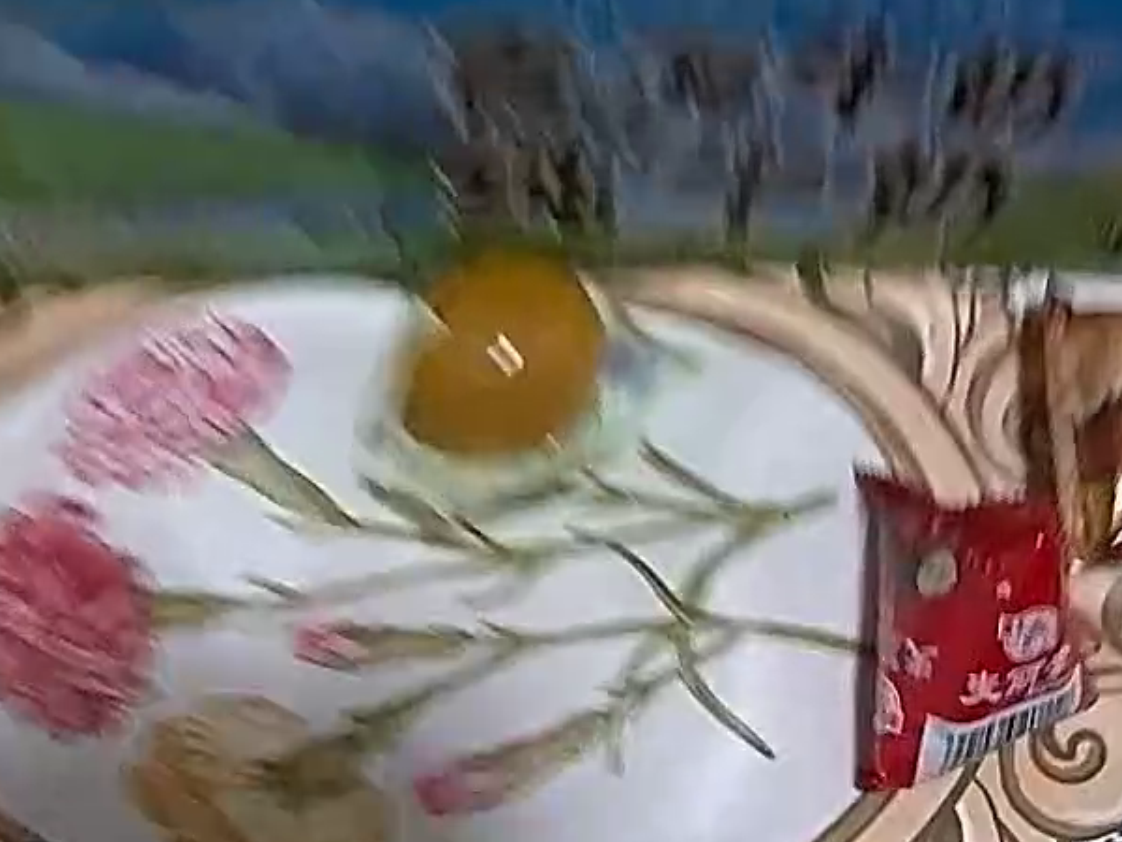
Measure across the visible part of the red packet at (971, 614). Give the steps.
Actual size ≈ 5.2 cm
Edges: (970, 763), (972, 504)
Size in pixels = √((972 − 970)² + (763 − 504)²) = 259 px
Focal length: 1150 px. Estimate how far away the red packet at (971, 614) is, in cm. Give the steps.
Distance = focal length × actual size / size in pixels = 1150 × 5.2 / 259 = 23.1 cm
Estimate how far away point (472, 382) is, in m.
0.227
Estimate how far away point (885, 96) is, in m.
0.196
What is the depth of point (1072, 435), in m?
0.239
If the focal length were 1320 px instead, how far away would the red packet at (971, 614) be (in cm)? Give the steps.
Distance = focal length × actual size / size in pixels = 1320 × 5.2 / 259 = 26.5 cm
